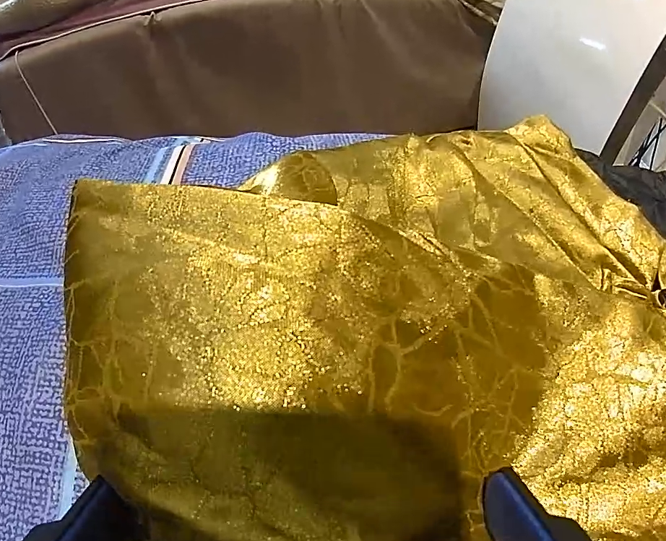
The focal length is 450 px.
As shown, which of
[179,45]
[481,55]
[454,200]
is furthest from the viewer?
[481,55]

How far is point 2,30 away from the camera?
61.6 centimetres

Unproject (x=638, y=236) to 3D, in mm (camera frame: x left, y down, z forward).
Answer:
(-147, -23, 177)

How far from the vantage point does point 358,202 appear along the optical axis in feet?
0.565

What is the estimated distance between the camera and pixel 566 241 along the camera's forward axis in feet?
0.588

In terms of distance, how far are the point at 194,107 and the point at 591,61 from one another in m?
0.778

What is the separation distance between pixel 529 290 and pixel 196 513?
5.01 inches

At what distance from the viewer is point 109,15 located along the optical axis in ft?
2.263

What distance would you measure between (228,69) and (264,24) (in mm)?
121

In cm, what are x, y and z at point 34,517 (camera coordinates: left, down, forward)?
(11.2, 8.8, 11.8)

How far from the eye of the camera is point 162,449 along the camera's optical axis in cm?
9.4

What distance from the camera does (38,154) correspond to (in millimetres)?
263

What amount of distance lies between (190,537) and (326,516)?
0.111 ft

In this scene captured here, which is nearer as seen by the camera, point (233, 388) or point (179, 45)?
point (233, 388)

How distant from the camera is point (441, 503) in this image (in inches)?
4.11

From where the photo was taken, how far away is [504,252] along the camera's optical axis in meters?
0.169

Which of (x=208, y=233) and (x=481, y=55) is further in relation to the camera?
(x=481, y=55)

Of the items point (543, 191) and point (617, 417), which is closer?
point (617, 417)

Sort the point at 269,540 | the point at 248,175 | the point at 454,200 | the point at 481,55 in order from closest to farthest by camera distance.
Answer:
1. the point at 269,540
2. the point at 454,200
3. the point at 248,175
4. the point at 481,55

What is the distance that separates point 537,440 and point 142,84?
891 mm

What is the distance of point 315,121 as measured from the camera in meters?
1.012

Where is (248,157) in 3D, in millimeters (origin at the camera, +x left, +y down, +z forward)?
(48, -68, 251)

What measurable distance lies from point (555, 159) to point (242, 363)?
18.7 cm
